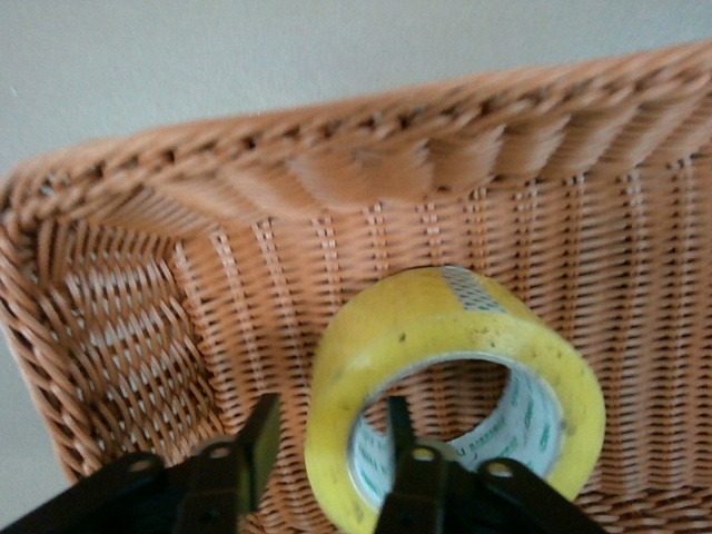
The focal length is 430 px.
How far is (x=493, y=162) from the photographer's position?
15.9 cm

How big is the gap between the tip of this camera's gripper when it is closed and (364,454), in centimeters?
2.3

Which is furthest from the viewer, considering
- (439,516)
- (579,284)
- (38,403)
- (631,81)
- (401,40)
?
(579,284)

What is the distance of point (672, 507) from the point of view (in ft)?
0.739

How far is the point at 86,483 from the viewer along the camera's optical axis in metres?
0.104

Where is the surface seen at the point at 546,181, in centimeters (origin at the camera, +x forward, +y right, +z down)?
(18.3, 8.0, -3.8)

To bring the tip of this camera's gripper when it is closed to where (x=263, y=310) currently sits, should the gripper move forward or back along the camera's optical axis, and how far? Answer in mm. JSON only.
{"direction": "forward", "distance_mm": 36}

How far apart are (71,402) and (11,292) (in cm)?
4.4

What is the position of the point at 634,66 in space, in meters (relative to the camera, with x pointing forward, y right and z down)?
(0.119, 0.077, -0.057)

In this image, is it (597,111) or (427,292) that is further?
(427,292)

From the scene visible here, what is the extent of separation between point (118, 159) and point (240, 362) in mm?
112

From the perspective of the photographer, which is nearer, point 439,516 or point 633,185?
point 439,516

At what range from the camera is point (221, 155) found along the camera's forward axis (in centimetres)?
12.9

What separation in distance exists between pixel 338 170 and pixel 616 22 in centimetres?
13.2

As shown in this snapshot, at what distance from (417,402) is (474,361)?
35 mm

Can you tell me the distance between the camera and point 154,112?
18.3 cm

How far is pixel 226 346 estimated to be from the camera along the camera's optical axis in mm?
206

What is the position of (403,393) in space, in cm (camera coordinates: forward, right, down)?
(21.3, 2.2, 6.0)

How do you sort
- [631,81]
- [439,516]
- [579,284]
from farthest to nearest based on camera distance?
[579,284] > [631,81] > [439,516]

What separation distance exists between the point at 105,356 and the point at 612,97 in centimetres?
19.6

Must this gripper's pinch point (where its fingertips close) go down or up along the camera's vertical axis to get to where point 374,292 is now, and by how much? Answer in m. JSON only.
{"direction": "up", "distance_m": 0.054}

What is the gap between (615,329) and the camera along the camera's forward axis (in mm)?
206

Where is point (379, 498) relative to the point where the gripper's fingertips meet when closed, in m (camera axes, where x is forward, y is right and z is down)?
(0.000, 0.018, 0.025)

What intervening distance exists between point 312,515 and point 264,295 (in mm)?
132

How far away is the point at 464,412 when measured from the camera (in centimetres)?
21.7

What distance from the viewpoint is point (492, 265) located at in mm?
196
